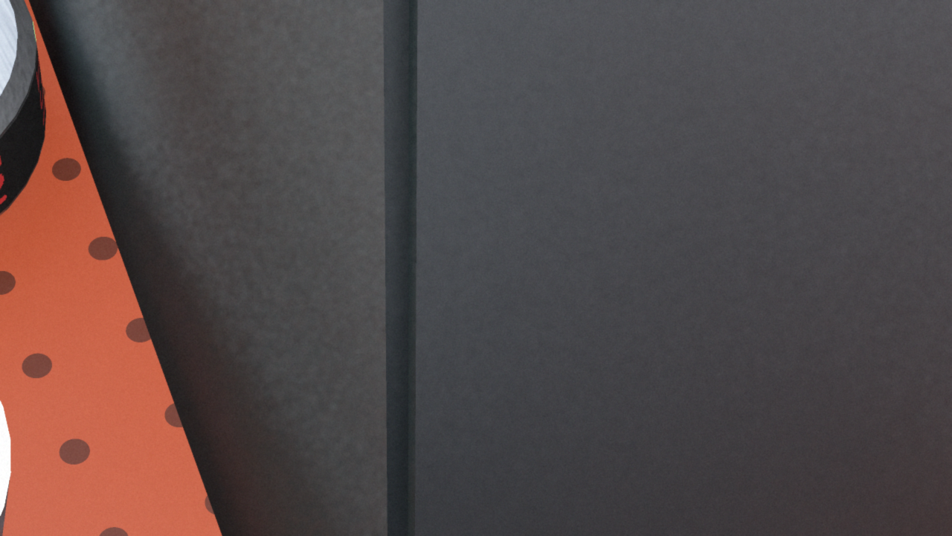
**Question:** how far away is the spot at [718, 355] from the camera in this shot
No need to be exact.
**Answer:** 21 inches.

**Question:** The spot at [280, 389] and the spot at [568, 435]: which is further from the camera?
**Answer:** The spot at [280, 389].

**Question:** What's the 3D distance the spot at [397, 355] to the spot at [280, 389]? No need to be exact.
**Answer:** 4 inches.

